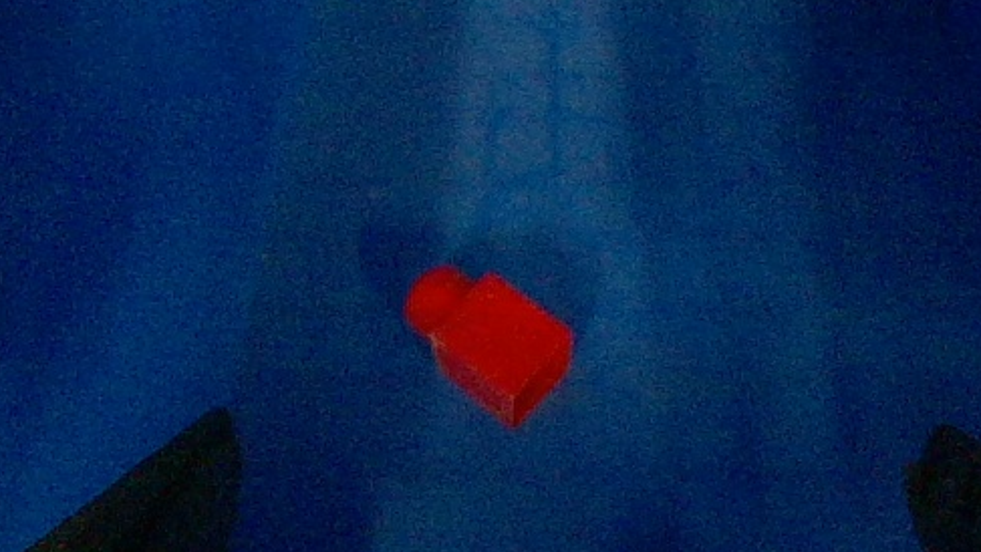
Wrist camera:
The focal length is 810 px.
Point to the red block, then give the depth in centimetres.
(494, 339), 26.7 cm

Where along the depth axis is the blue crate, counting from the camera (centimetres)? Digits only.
not found

